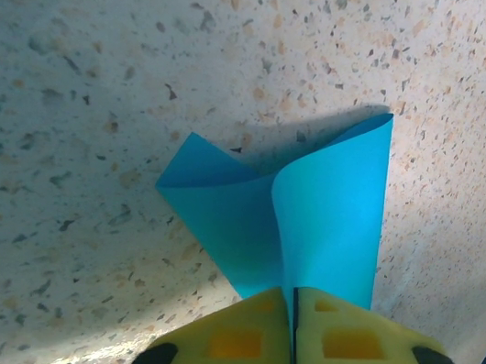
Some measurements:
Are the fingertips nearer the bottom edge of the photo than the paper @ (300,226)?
yes
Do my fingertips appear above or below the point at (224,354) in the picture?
above
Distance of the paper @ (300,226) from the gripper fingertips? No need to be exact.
2 cm
